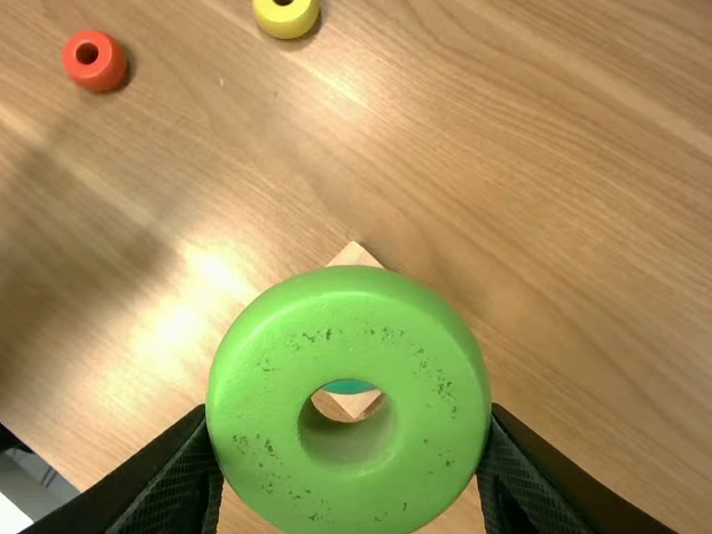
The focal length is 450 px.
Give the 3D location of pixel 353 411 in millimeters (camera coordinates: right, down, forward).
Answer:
(-2, 96, 294)

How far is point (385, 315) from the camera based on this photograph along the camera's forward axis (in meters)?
0.08

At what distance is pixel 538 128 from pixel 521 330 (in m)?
0.14

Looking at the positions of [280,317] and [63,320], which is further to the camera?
[63,320]

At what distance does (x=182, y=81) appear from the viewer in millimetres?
334

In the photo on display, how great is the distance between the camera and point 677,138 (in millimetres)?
316

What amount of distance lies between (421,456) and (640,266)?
293 millimetres

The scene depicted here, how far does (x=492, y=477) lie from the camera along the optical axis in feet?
0.28

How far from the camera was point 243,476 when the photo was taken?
84 mm

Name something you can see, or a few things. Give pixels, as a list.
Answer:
- light green ring (247, 369)

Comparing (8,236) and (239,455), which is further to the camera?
(8,236)

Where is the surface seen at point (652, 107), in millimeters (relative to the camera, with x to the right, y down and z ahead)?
(212, -115, 319)

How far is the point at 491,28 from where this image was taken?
0.33 m

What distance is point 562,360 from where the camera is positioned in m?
0.30

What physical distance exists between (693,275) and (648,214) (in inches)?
2.01

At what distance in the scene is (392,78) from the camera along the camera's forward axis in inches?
12.91
